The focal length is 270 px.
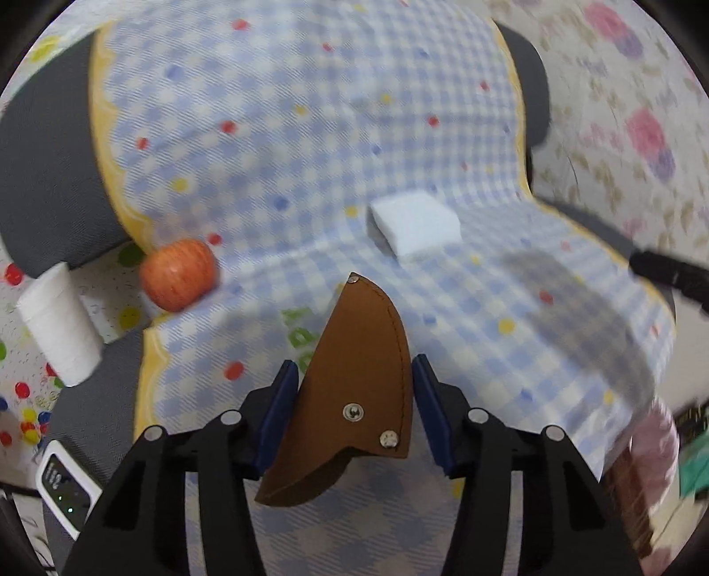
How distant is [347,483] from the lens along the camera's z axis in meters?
0.118

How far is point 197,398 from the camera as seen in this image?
0.161 meters

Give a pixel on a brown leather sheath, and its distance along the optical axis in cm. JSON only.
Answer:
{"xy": [355, 336], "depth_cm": 13.7}

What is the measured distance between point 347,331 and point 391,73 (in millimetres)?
298

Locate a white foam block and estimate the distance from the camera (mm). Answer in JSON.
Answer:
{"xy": [414, 226], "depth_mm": 255}

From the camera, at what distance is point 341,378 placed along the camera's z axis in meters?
0.119

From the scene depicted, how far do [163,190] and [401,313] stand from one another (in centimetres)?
24.0

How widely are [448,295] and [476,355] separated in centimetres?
6.8

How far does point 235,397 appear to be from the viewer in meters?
0.161

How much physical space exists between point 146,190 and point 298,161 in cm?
15.6

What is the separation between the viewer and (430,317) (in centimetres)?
18.6

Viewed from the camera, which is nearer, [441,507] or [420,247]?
[441,507]

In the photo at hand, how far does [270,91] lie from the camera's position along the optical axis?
0.189 meters

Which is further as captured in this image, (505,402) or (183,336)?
(183,336)

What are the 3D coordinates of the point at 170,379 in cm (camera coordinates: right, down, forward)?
(-14.4, 6.3, 17.3)

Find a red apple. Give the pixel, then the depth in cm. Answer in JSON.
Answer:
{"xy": [180, 275], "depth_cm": 21.1}

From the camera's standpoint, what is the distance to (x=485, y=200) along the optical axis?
370mm

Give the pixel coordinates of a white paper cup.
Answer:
(58,324)

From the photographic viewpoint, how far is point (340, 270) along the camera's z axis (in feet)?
0.785

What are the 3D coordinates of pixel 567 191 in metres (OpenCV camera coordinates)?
(0.508, -0.256, 0.464)
